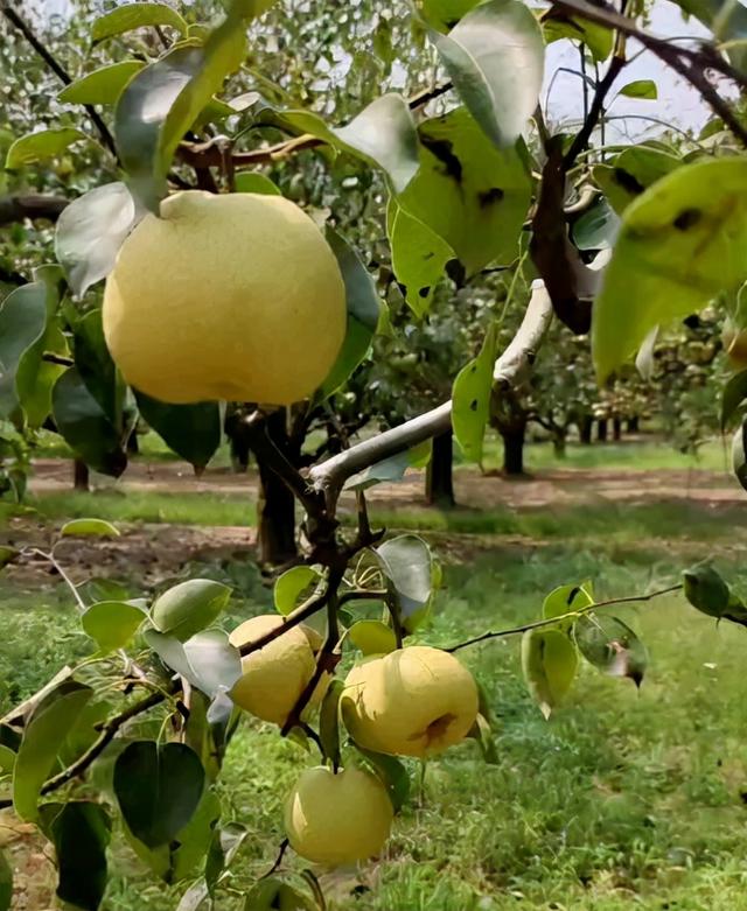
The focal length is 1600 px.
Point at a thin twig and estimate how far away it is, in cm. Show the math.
Location: (560, 617)
Edge pixels: (444, 650), (679, 584)
Span in pixels = √((679 - 444)² + (650 - 584)²) = 244 px
Real span ≈ 17.6 cm
Distance = focal length · real span / span in pixels = 1600 · 17.6 / 244 = 115.4 cm
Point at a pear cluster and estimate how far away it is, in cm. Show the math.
Location: (370, 715)
Edge pixels: (314, 631), (361, 860)
Span in pixels = √((361 - 314)² + (860 - 631)²) = 234 px
Real span ≈ 14.2 cm
Distance = focal length · real span / span in pixels = 1600 · 14.2 / 234 = 97.1 cm
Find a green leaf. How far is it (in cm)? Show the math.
Location: (173, 105)
Edge pixels: (131, 187), (238, 2)
Span in pixels = √((238 - 131)² + (187 - 2)²) = 214 px
Real span ≈ 8.3 cm
Distance = focal length · real span / span in pixels = 1600 · 8.3 / 214 = 62.1 cm
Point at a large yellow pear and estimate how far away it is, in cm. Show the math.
Location: (224, 302)
Edge pixels: (105, 302), (343, 300)
Span in pixels = √((343 - 105)² + (302 - 300)²) = 238 px
Real span ≈ 10.1 cm
Distance = focal length · real span / span in pixels = 1600 · 10.1 / 238 = 67.9 cm
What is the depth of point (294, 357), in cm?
69.2
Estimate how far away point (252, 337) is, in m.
0.679
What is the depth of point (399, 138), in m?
0.643
